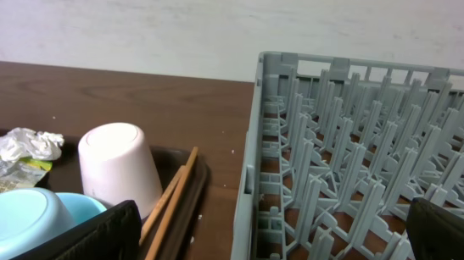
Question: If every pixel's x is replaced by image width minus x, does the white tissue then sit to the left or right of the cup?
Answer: Right

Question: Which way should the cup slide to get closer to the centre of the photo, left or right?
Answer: Right

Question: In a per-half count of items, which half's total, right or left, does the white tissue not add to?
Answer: Right

